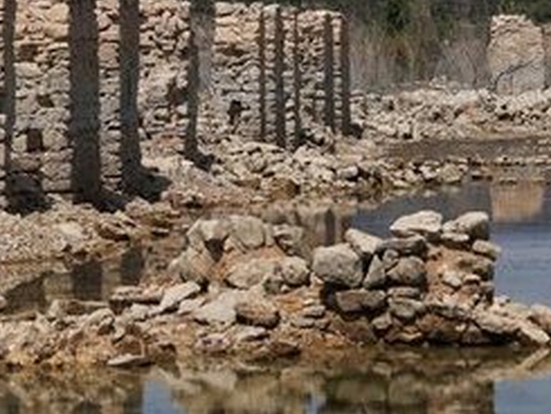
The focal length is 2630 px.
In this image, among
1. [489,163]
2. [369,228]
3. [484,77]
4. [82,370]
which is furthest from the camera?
[484,77]

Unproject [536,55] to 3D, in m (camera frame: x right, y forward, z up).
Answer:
(6.42, 64.65, 3.74)

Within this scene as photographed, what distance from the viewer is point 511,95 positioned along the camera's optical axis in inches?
2363

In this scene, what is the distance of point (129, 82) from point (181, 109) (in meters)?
3.95

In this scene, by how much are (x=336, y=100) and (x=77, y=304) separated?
30.9 metres

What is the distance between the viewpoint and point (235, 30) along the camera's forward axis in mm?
39944

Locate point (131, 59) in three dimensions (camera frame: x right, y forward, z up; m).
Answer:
(-1.71, 31.38, 1.75)

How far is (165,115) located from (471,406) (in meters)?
19.3

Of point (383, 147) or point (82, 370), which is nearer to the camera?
point (82, 370)

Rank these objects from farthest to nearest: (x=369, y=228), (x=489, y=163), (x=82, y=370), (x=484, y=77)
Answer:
(x=484, y=77)
(x=489, y=163)
(x=369, y=228)
(x=82, y=370)

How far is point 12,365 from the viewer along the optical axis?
17.5 meters

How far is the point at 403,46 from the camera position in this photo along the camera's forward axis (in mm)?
70602

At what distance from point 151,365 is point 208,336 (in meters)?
0.66

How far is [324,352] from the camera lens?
18.0 m

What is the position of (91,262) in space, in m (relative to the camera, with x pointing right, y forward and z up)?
(-1.76, 25.24, -0.53)

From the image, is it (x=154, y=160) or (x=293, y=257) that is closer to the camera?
(x=293, y=257)

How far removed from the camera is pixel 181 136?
34.8m

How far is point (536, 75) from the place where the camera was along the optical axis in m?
64.4

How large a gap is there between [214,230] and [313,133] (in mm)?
24785

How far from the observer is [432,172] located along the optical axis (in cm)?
3815

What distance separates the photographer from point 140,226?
92.3 feet

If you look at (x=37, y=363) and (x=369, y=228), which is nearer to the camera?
(x=37, y=363)

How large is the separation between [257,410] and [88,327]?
8.19 feet
